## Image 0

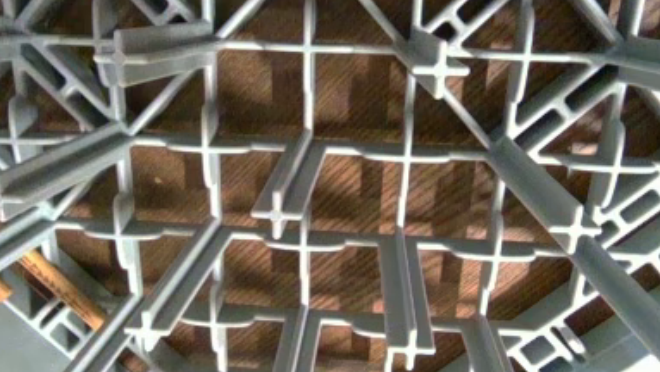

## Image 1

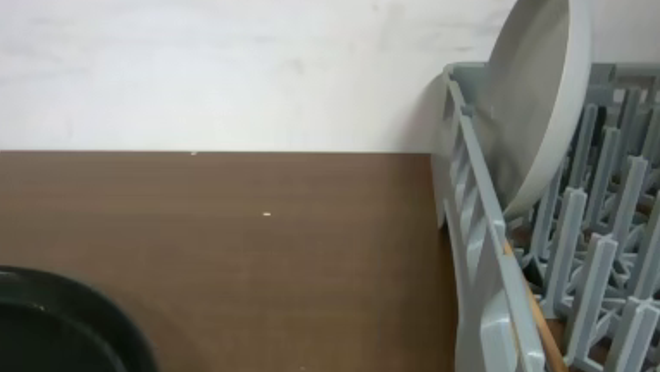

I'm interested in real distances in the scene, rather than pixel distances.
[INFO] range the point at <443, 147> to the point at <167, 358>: 0.30 m.
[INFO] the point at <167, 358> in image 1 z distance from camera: 0.35 m.
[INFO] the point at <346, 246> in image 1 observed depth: 0.46 m.
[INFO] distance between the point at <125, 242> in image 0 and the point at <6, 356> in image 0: 0.07 m.
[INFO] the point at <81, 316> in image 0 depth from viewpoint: 0.24 m.
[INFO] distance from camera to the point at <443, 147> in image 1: 0.51 m.
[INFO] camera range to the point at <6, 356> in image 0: 0.23 m.
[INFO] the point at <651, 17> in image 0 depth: 0.21 m.
